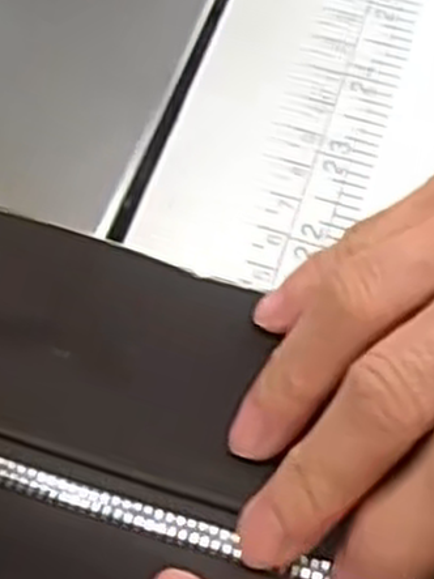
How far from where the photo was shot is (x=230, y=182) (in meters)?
0.260

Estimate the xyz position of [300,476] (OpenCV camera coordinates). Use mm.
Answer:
(17, 37, 211)

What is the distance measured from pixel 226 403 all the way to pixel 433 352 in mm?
57

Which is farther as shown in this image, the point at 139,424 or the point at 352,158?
the point at 352,158

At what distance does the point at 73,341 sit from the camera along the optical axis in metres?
0.241

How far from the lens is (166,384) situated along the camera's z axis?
238mm

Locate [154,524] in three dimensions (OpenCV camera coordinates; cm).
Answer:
(-1.3, 5.0, 22.8)

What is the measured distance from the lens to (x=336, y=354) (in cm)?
21.1

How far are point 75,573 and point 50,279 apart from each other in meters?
0.066

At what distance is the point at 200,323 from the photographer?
24.3 cm

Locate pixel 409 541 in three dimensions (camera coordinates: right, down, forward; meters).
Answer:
(0.036, 0.047, 0.197)

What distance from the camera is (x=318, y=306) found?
213 millimetres

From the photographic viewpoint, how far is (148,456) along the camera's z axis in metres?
0.232

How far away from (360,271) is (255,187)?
0.059 metres

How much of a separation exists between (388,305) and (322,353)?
0.018 metres

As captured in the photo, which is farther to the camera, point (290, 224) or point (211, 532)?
point (290, 224)

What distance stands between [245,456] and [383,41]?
4.72 inches

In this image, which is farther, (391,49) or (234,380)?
(391,49)

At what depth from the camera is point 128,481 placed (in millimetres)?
231

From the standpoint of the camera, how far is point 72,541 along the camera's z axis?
227mm

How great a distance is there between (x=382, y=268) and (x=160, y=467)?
6.7 centimetres
